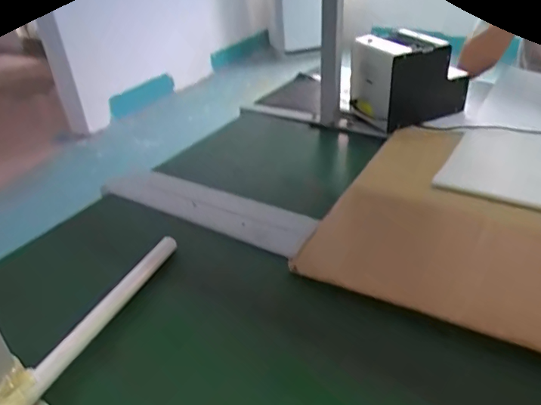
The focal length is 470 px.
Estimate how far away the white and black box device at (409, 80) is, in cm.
88.8
